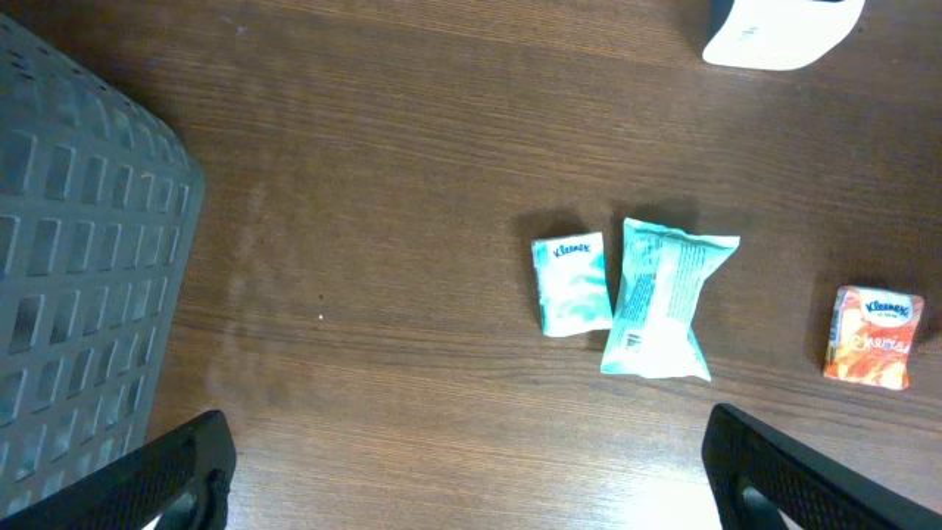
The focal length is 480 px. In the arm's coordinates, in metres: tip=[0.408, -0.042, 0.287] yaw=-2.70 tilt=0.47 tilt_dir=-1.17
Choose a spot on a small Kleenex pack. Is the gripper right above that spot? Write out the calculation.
Small Kleenex pack: at (567, 256)
Where the gripper would land: (463, 312)
Gap right in the picture ≈ 0.078 m
Gap up in the picture ≈ 0.045 m
Picture right, in the arm's axes = (cos(yaw), sin(yaw)) = (cos(-2.70), sin(-2.70)) = (-0.904, -0.427)
Picture up, in the arm's axes = (-sin(yaw), cos(yaw)) = (0.427, -0.904)
Move = gap right · picture right + gap up · picture up = 0.078 · (-0.904, -0.427) + 0.045 · (0.427, -0.904) = (-0.051, -0.074) m
Goal = tip + move = (0.408, -0.042) + (-0.051, -0.074) = (0.357, -0.116) m
Distance to move = √((-0.051)² + (-0.074)²) = 0.090 m
Lined up (within 0.02 m)? 0.090 ≥ 0.02, so no
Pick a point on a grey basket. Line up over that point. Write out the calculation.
Grey basket: at (99, 174)
Where the gripper would land: (463, 312)
Gap right in the picture ≈ -0.191 m
Gap up in the picture ≈ 0.080 m
Picture right, in the arm's axes = (cos(yaw), sin(yaw)) = (cos(-2.70), sin(-2.70)) = (-0.904, -0.427)
Picture up, in the arm's axes = (-sin(yaw), cos(yaw)) = (0.427, -0.904)
Move = gap right · picture right + gap up · picture up = -0.191 · (-0.904, -0.427) + 0.080 · (0.427, -0.904) = (0.207, 0.009) m
Goal = tip + move = (0.408, -0.042) + (0.207, 0.009) = (0.615, -0.033) m
Distance to move = √(0.207² + 0.009²) = 0.207 m
Lined up before moving (within 0.02 m)? 0.207 ≥ 0.02, so no
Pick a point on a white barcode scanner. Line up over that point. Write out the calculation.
White barcode scanner: at (773, 34)
Where the gripper would land: (463, 312)
Gap right in the picture ≈ 0.223 m
Gap up in the picture ≈ 0.209 m
Picture right, in the arm's axes = (cos(yaw), sin(yaw)) = (cos(-2.70), sin(-2.70)) = (-0.904, -0.427)
Picture up, in the arm's axes = (-sin(yaw), cos(yaw)) = (0.427, -0.904)
Move = gap right · picture right + gap up · picture up = 0.223 · (-0.904, -0.427) + 0.209 · (0.427, -0.904) = (-0.112, -0.284) m
Goal = tip + move = (0.408, -0.042) + (-0.112, -0.284) = (0.296, -0.326) m
Distance to move = √((-0.112)² + (-0.284)²) = 0.305 m
Lined up before moving (within 0.02 m)? 0.305 ≥ 0.02, so no
